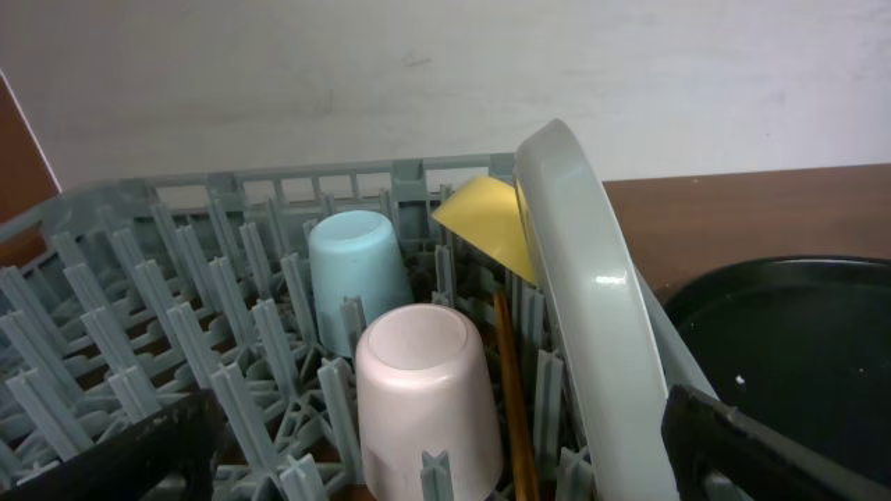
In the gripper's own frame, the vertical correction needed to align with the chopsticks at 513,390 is 11cm down.
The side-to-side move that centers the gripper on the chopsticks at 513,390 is 4cm to the right.
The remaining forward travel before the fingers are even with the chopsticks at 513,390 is 12cm.
